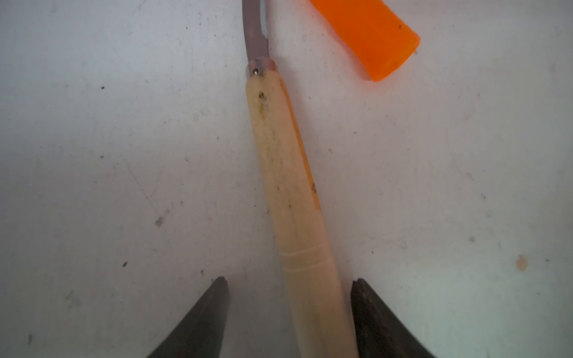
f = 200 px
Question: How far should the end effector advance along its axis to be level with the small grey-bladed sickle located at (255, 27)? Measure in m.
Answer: 0.078 m

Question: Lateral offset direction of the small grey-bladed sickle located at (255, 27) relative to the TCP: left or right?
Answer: left

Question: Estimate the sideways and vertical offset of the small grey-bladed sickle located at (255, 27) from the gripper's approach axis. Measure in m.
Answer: left by 0.019 m, then up by 0.107 m

